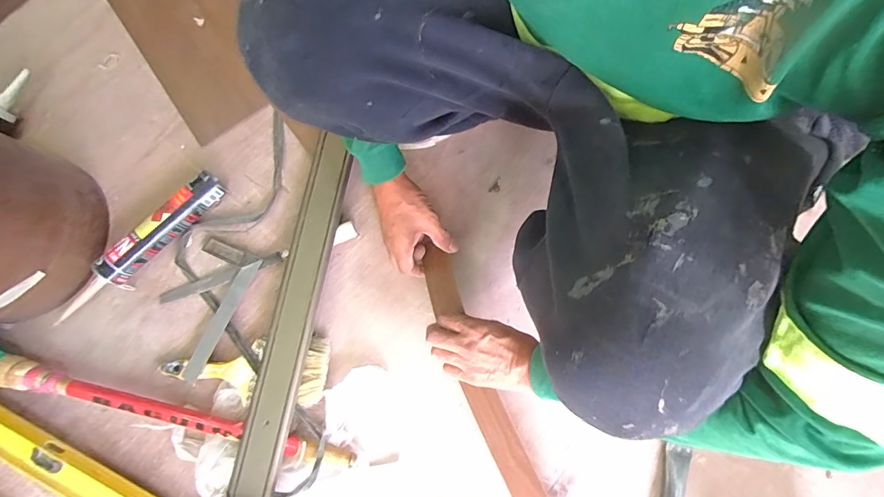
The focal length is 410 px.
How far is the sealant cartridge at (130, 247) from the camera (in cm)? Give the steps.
Opposite edges: (58, 324), (210, 172)
Real size ≈ 33.0 cm
Size in pixels = √((210 − 58)² + (324 − 172)²) = 215 px
Distance = focal length × real size ÷ size in pixels = 410 × 33.0 ÷ 215 = 62.9 cm
